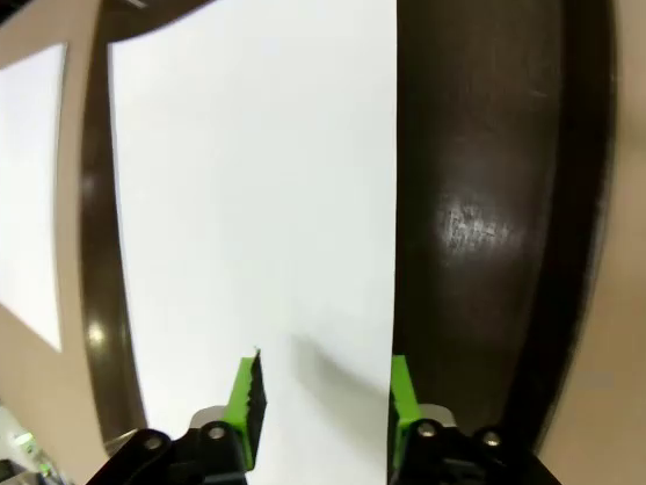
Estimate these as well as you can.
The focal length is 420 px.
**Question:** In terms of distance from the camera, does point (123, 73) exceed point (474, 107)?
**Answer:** yep

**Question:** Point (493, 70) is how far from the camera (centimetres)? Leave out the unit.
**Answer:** 14.4

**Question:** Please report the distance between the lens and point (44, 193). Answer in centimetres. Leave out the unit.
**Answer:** 32.8

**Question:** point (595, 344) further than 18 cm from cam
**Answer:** nope

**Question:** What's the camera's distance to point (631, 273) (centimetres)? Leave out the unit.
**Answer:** 12.6

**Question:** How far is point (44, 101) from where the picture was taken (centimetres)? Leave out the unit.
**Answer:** 31.7

